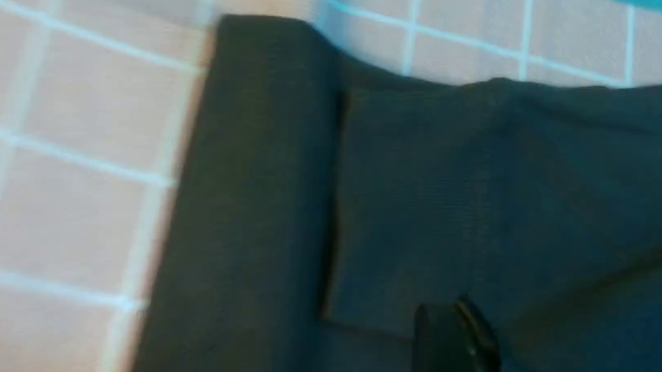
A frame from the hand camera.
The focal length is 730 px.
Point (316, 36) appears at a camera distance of 254 millimetres.
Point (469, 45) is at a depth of 283 millimetres.
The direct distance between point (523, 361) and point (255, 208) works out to 107 millimetres.
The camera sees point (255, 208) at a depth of 237 millimetres.
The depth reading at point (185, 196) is 235 millimetres.
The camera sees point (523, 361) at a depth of 257 millimetres.
